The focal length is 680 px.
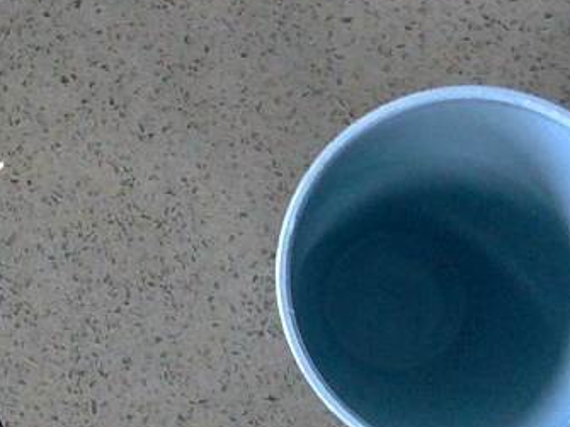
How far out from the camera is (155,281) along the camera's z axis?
24.5cm

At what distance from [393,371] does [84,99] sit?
0.503 ft

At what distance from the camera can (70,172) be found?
0.832 ft

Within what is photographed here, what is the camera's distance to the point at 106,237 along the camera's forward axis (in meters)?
0.248

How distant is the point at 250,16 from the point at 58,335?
0.141 meters

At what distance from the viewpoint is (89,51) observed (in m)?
0.265

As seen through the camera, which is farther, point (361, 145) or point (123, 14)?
point (123, 14)

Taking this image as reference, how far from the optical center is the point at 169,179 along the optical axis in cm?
25.3

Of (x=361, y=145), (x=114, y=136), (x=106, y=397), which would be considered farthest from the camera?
(x=114, y=136)

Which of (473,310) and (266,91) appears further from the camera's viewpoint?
(266,91)

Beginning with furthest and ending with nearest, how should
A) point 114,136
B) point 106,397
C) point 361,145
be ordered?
1. point 114,136
2. point 106,397
3. point 361,145

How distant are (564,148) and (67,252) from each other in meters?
0.172

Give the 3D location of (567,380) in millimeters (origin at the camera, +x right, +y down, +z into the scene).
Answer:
(63, 37, 155)

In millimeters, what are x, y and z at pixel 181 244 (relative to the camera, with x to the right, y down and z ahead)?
(-38, 11, 248)

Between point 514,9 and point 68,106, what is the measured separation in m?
0.170

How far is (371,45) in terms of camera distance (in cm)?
26.5

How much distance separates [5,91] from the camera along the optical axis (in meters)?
0.261

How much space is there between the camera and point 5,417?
0.766ft

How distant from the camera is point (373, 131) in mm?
146

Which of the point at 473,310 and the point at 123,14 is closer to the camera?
the point at 473,310

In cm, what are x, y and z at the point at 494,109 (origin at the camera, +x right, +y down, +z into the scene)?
(4.3, -2.1, 14.9)

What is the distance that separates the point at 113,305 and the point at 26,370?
0.132 ft

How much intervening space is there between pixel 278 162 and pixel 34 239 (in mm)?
95
